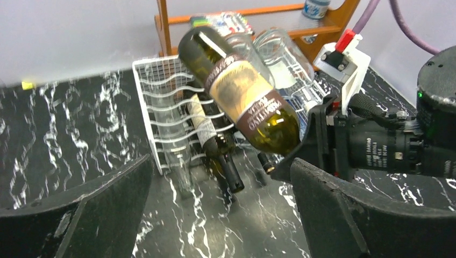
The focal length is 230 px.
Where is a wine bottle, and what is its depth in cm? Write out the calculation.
Position in the image: (247, 99)
Edge pixels: (220, 108), (258, 74)
Size in pixels = √((258 − 220)² + (108 − 74)²) = 51 px
True size ≈ 6.7 cm
Depth = focal length × true size ÷ size in pixels = 230 × 6.7 ÷ 51 = 30.2 cm
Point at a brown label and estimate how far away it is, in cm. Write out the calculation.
Position in the image: (266, 106)
Edge pixels: (240, 131), (279, 95)
Size in pixels = √((279 − 240)² + (131 − 95)²) = 53 px
True size ≈ 6.8 cm
Depth = focal length × true size ÷ size in pixels = 230 × 6.8 ÷ 53 = 29.5 cm
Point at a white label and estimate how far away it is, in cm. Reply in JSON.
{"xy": [284, 78], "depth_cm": 50.5}
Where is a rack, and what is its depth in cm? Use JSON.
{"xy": [301, 27], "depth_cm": 64.0}
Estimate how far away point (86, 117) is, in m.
0.580
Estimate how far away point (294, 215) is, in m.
0.482
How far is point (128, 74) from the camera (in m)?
0.681
